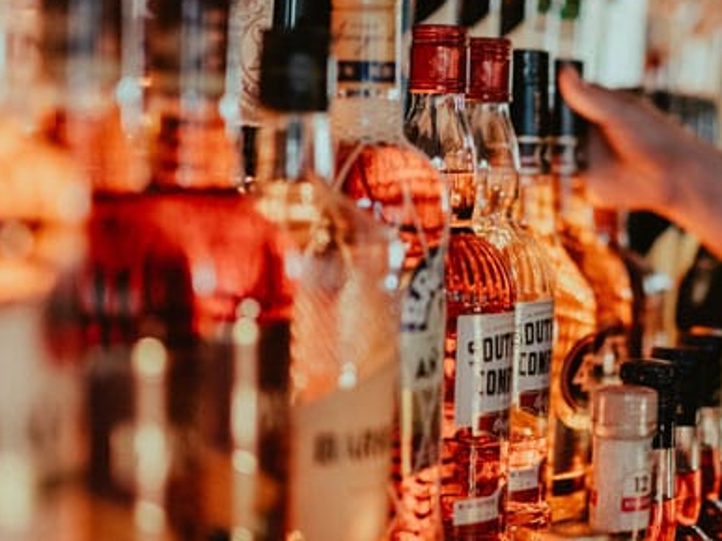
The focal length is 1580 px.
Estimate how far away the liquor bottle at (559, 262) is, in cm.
109.2
